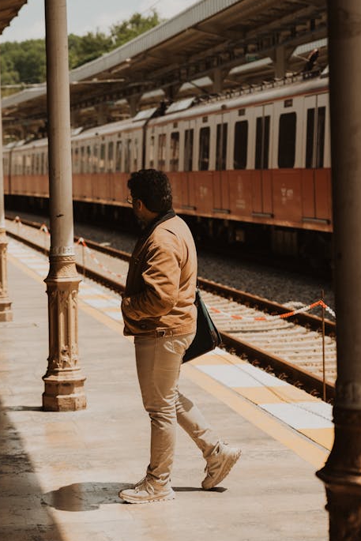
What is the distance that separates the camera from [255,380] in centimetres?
980

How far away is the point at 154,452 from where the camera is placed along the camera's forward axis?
230 inches

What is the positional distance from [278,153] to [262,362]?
895cm

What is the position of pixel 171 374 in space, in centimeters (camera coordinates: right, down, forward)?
(-4, 53, 576)

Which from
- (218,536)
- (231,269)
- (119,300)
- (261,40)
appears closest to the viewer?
(218,536)

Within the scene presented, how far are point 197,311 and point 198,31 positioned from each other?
2359 cm

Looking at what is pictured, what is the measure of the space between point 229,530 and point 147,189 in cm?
174

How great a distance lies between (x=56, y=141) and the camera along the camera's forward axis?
8.53 m

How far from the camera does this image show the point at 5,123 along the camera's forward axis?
3111 inches

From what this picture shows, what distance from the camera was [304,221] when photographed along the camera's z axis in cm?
1876

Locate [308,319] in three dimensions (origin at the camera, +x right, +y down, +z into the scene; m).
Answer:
(1.62, 0.62, 14.22)

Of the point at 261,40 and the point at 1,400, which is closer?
the point at 1,400

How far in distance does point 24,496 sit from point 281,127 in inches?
575

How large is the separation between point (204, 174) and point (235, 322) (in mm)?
10202

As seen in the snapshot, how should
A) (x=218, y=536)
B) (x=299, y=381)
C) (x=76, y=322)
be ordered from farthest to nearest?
1. (x=299, y=381)
2. (x=76, y=322)
3. (x=218, y=536)

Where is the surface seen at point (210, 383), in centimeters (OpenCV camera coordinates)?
(25, 95, 944)

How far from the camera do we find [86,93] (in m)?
52.6

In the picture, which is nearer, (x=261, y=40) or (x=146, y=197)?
(x=146, y=197)

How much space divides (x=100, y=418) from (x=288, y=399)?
1691mm

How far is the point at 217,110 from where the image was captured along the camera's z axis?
2372 cm

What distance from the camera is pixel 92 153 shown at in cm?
3899

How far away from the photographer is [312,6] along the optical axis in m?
22.9

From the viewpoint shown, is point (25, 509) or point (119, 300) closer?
point (25, 509)
